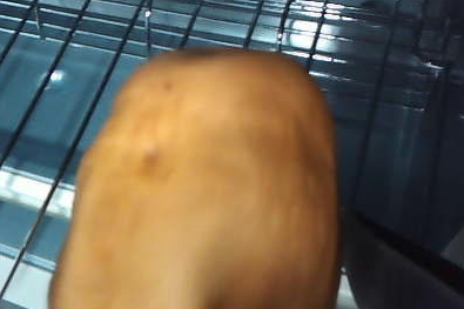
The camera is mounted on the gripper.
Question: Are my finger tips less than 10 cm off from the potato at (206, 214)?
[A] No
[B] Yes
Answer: B

